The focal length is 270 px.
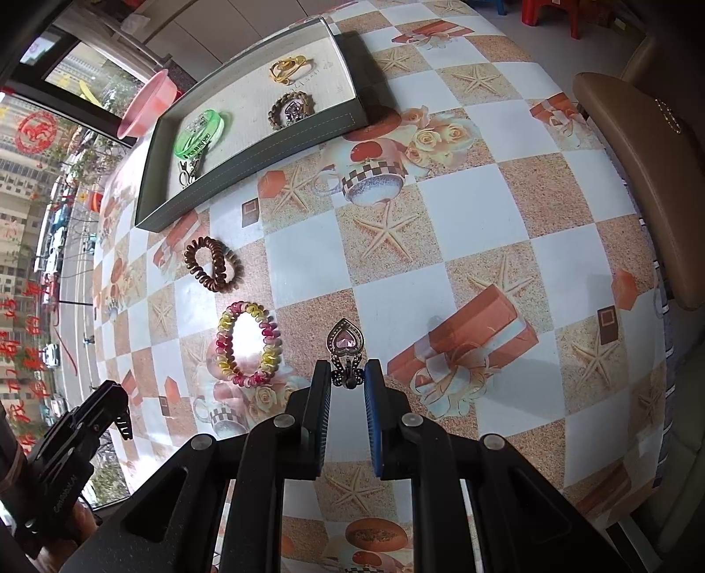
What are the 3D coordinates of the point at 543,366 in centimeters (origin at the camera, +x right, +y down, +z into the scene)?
(13.4, 4.4, 14.3)

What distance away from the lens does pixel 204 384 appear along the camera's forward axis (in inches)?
9.25

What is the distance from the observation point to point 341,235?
0.654 feet

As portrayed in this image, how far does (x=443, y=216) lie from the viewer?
175mm

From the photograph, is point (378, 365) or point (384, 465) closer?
point (384, 465)

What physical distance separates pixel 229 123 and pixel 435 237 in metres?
0.275

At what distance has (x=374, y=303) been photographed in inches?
7.36

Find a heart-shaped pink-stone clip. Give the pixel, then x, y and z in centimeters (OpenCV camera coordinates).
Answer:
[345, 342], at (0.0, 2.0, 13.2)

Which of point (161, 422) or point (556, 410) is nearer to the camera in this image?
point (556, 410)

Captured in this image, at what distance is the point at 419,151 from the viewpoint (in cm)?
18.4

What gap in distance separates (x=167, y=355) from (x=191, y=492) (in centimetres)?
27.4

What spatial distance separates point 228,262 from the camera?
9.23 inches

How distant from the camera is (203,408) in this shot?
9.21 inches

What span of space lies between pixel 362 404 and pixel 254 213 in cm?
18.6

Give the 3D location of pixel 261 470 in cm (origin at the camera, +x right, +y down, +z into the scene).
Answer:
(-2.0, 4.1, 5.4)

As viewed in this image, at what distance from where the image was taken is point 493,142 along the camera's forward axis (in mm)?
164

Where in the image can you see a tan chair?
[638, 176]

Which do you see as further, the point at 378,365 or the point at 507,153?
the point at 507,153

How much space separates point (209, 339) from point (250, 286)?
0.229ft
